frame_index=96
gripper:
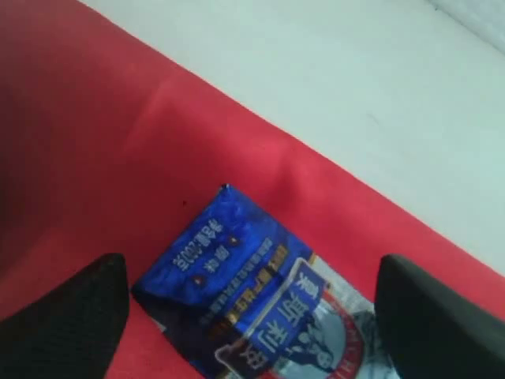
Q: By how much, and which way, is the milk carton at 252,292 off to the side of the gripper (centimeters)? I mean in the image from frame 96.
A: left: 0.1 centimeters
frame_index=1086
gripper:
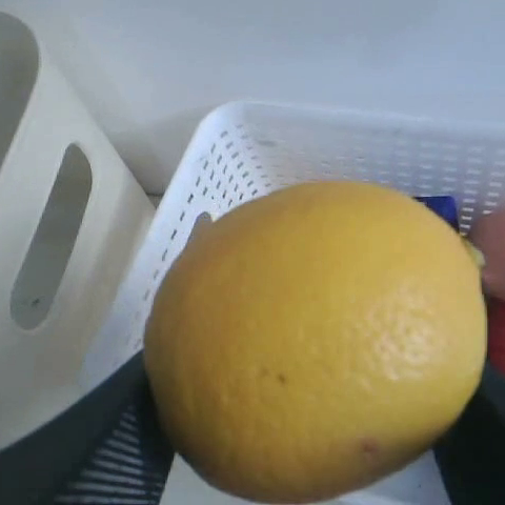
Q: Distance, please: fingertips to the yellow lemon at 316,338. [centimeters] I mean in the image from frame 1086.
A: approximately 4.8 centimeters
